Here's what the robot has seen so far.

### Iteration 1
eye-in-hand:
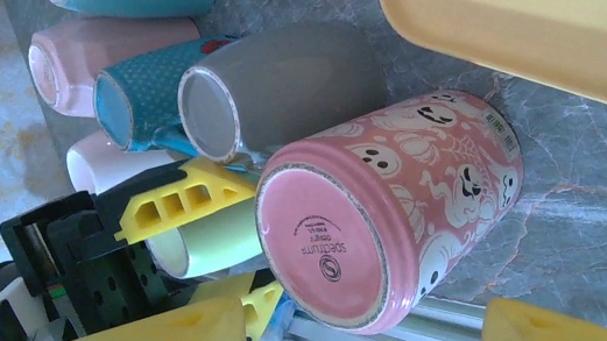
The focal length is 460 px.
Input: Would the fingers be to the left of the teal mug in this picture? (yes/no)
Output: No.
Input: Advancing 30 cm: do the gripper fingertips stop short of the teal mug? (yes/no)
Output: No.

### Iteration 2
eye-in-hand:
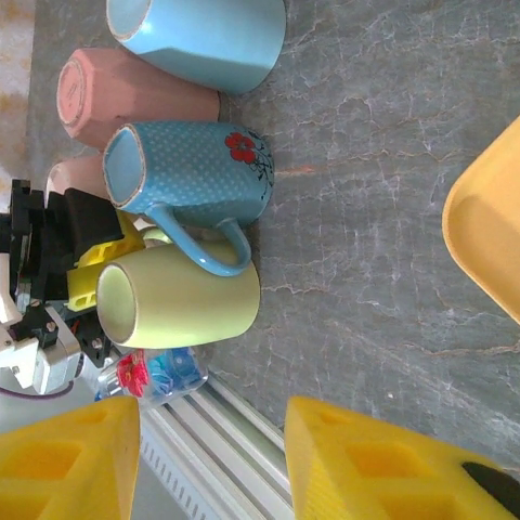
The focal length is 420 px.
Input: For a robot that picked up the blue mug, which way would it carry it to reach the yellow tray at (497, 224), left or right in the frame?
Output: Right.
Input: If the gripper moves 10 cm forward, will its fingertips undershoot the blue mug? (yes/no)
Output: Yes.
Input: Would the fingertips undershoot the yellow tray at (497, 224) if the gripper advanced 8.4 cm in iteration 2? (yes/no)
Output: Yes.
